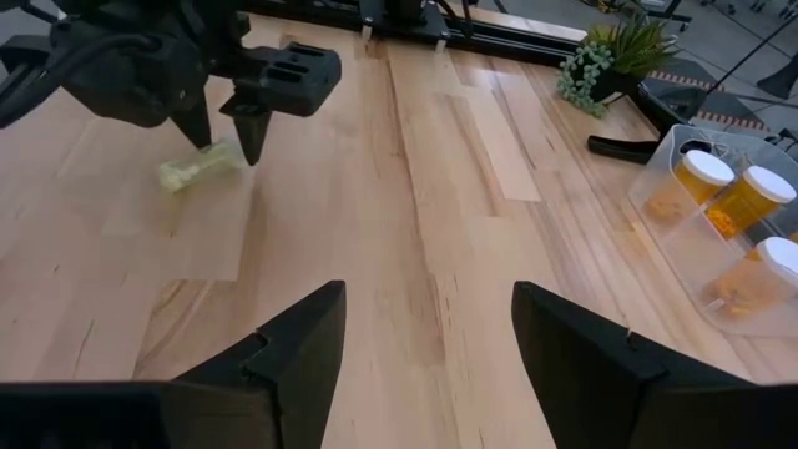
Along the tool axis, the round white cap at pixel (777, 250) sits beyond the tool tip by 19 cm.
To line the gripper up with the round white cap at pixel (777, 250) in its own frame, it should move 29 cm to the right and 7 cm down.
